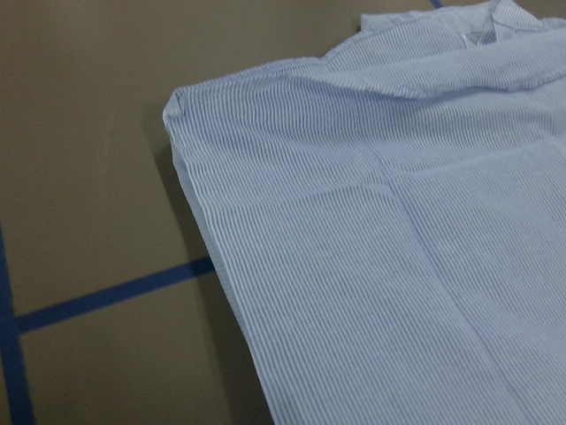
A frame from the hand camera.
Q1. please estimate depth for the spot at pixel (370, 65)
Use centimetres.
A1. ~31.2 centimetres

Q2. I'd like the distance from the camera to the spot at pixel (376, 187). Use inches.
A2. ~10.8 inches

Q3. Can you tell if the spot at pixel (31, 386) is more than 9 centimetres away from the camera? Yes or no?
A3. Yes

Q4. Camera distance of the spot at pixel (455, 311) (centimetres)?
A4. ~24.7 centimetres

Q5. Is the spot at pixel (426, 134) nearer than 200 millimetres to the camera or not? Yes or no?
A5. No

